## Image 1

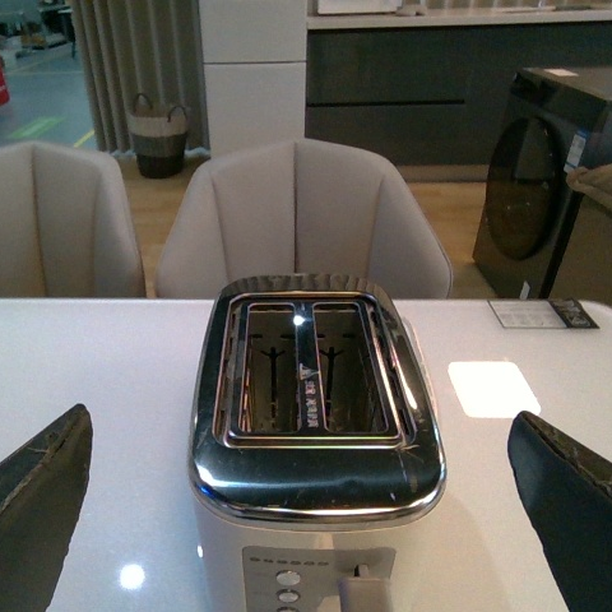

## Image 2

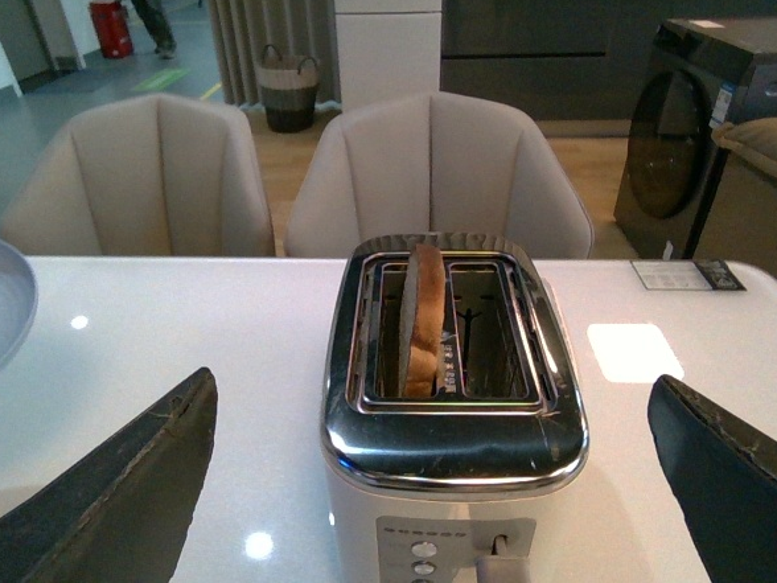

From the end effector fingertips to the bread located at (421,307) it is 0.221 metres.
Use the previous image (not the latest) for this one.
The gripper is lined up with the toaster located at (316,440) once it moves 0.026 metres right and 0.143 metres down.
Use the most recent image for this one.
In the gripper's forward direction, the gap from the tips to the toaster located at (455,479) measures 0.097 metres.
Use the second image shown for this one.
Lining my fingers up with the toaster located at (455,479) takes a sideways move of 0.025 metres right.
